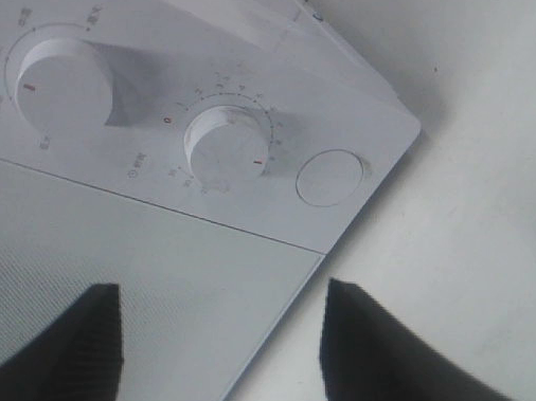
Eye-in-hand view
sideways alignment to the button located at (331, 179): right by 0.060 metres
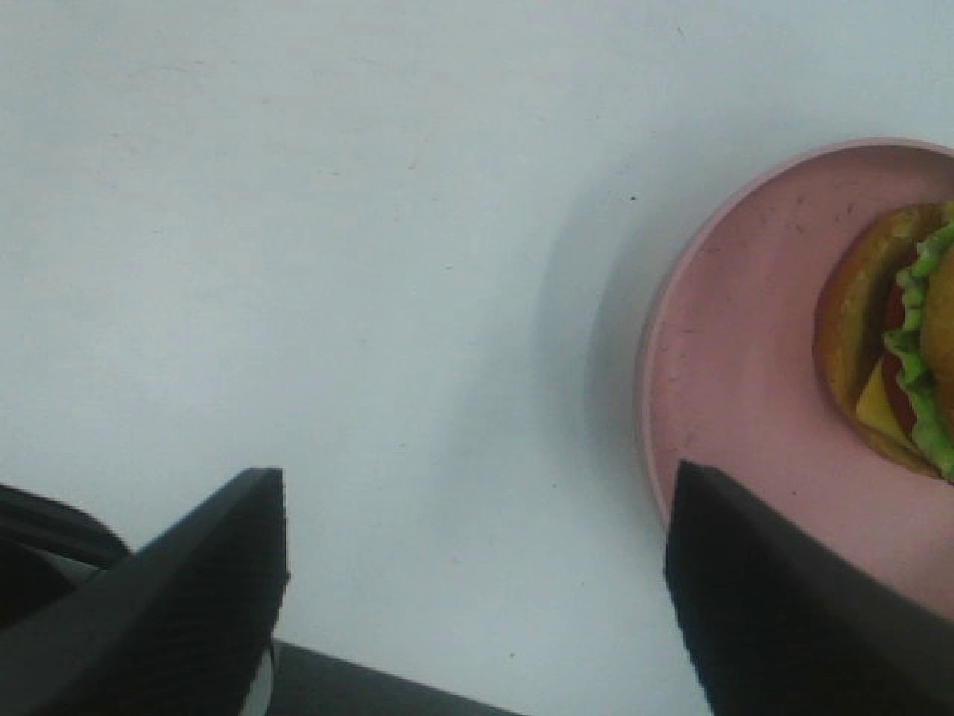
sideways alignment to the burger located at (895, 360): right by 0.148 metres
